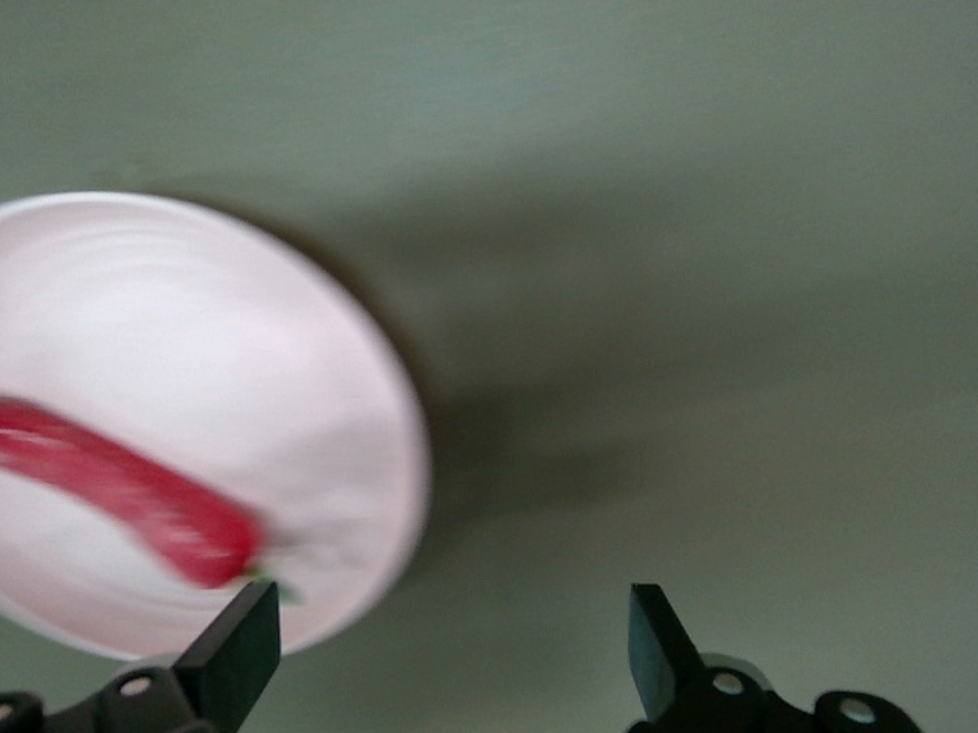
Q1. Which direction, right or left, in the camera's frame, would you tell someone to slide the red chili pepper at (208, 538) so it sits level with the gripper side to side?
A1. right

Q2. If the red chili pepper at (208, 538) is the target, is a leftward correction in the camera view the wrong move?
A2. no

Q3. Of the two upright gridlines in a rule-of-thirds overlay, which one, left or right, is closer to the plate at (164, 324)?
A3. left

